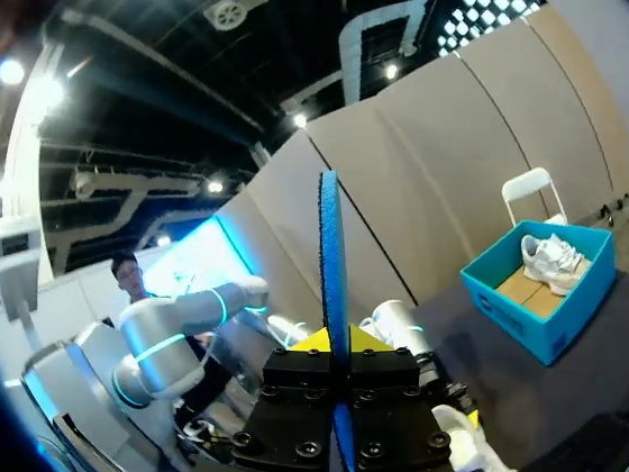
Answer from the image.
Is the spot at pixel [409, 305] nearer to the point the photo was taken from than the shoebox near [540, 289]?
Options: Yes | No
No
